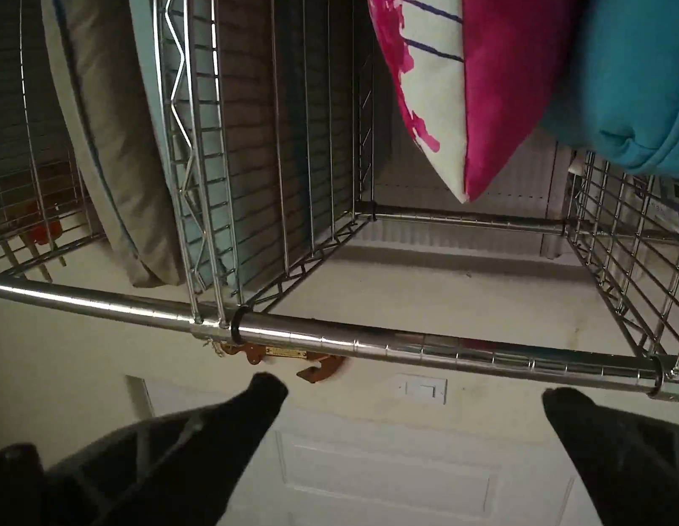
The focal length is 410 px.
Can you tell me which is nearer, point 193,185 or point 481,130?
point 481,130

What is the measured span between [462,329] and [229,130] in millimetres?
622

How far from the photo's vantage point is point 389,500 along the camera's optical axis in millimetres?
1102

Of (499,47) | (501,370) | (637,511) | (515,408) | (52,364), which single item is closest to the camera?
(637,511)

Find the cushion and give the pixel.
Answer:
[466, 28]

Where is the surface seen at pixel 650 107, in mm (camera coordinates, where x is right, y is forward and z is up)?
(158, 181, 83)

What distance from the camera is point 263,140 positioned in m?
0.41

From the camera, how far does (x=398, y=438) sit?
100.6cm

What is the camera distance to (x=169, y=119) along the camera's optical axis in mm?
289

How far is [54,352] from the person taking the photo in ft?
4.32

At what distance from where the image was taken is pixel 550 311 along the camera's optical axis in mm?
740

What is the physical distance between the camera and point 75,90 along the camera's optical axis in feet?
1.19

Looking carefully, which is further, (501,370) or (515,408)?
(515,408)

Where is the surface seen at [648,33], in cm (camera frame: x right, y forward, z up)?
(15.1, 17.2, 11.9)

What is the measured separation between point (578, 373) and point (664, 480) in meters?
0.23

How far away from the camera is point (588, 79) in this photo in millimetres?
219

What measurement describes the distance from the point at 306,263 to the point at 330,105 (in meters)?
0.21

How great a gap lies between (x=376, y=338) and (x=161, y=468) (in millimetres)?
239
